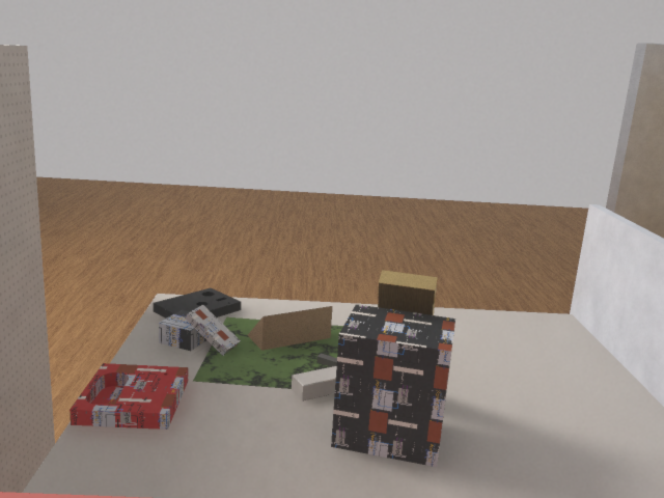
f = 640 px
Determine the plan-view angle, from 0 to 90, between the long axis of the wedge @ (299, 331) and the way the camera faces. 59°.
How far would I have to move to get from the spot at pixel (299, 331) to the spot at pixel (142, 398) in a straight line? 12.7 inches.
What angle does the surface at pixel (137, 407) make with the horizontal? 1°.
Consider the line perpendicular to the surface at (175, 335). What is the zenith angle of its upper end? 90°.
